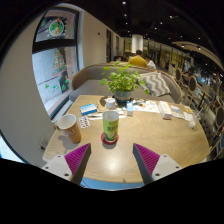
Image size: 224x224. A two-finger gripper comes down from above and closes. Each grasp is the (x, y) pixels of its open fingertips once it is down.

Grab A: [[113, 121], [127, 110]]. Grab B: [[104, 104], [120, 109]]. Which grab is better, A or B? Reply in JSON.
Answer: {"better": "B", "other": "misses"}

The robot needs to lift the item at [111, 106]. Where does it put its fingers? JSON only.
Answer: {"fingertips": [[103, 104], [119, 112]]}

